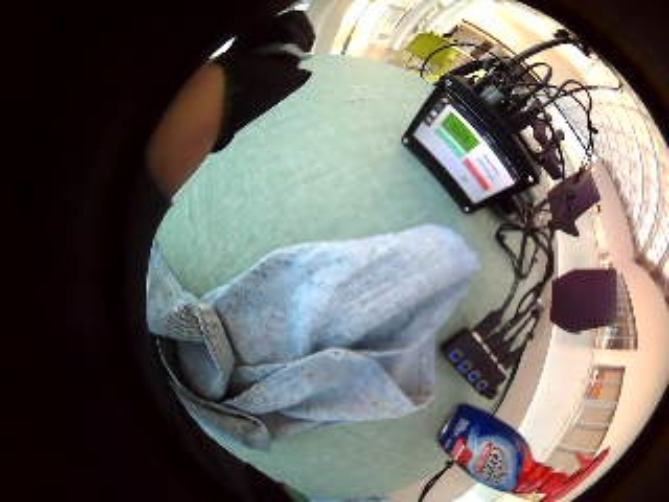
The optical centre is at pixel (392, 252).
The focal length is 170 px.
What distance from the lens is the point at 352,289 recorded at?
0.360 feet

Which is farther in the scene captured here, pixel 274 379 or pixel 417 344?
pixel 417 344

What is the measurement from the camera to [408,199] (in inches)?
6.89

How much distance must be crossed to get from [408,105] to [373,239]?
0.832 feet

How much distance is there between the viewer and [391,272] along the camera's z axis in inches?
4.73

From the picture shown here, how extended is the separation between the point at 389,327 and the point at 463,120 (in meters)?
0.195

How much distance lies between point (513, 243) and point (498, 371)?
0.199 metres

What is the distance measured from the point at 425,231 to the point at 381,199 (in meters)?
0.056

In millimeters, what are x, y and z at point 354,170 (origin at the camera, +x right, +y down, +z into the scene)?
(-38, -84, 159)

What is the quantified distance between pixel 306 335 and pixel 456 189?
0.208 m

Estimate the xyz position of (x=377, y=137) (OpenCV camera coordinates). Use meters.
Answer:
(-0.018, -0.142, 0.178)

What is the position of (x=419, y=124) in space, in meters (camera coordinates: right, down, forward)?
(0.030, -0.142, 0.153)

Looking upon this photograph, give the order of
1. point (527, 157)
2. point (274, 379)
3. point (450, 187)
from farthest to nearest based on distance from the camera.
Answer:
point (450, 187) → point (527, 157) → point (274, 379)

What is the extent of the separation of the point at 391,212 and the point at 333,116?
0.151 meters

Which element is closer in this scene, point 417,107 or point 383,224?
point 383,224

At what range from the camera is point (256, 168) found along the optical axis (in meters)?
0.120

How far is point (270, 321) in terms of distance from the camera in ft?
0.327

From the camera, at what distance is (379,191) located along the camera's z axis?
0.538 ft

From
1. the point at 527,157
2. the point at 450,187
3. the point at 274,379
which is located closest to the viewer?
the point at 274,379

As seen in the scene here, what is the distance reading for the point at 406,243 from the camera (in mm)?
129

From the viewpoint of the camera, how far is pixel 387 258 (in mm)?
121

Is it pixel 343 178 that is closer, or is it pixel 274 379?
pixel 274 379

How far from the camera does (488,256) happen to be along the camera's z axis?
0.690 feet
